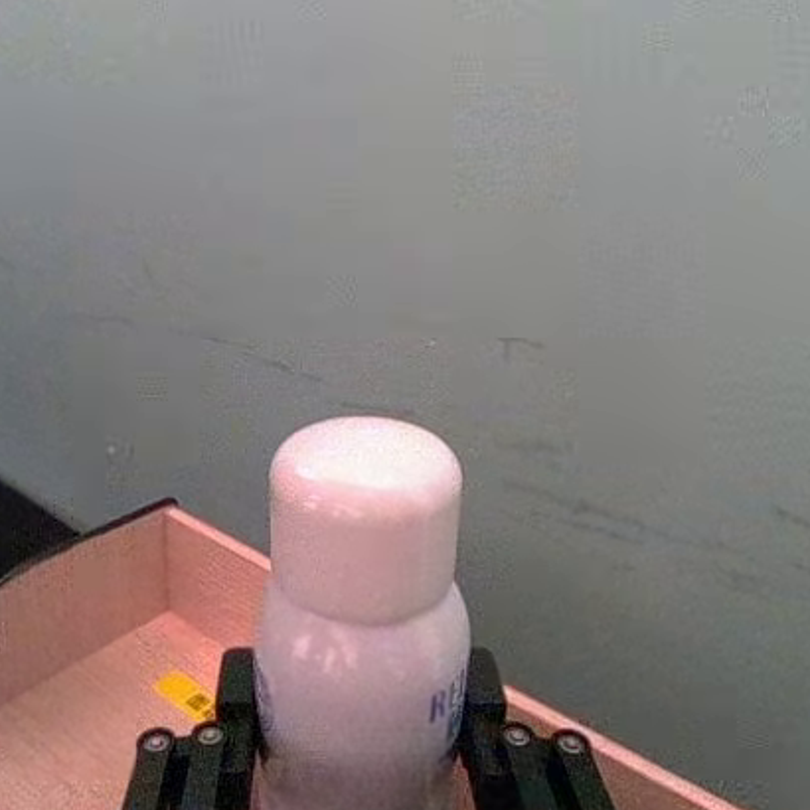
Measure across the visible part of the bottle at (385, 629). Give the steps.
Actual size: about 3.7 cm
Edge pixels: (257, 633), (466, 628)
Size in pixels = sqrt((466 - 257)^2 + (633 - 628)^2) = 209 px
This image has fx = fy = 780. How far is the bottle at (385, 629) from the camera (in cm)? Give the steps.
Depth = focal length * actual size / size in pixels = 780 * 3.7 / 209 = 13.8 cm
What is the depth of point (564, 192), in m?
0.271
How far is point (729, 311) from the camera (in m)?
0.248
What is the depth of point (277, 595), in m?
0.137
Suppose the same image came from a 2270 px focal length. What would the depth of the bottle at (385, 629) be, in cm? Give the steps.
Depth = focal length * actual size / size in pixels = 2270 * 3.7 / 209 = 40.2 cm
